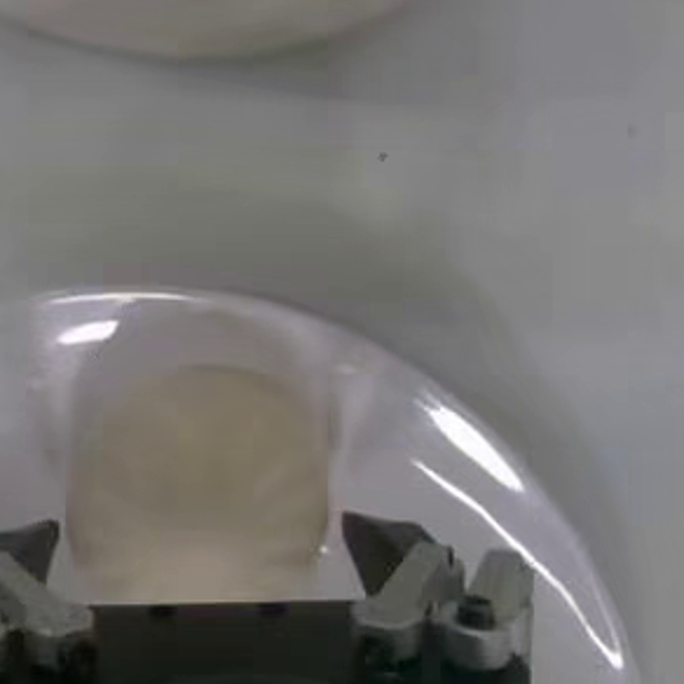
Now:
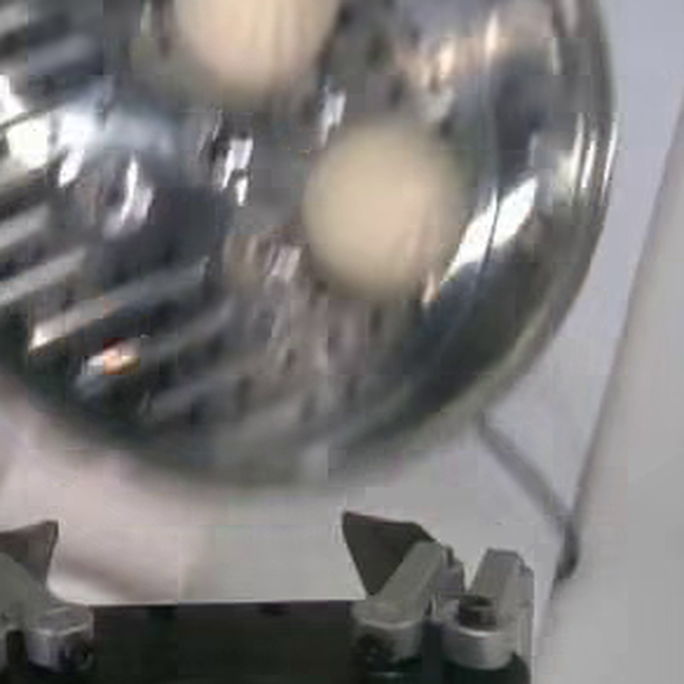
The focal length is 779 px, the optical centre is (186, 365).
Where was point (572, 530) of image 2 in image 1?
out of view
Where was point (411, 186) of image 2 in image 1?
out of view
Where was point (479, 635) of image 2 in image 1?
on the gripper
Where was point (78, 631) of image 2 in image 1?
on the gripper
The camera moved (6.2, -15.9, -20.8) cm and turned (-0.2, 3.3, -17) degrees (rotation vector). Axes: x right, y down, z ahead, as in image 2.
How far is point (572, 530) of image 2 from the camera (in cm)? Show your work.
Same point in image 1: out of view, so can't triangulate
Estimated depth: about 53.7 cm
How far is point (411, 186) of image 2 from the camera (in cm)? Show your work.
Same point in image 1: out of view, so can't triangulate
Estimated depth: about 30.7 cm
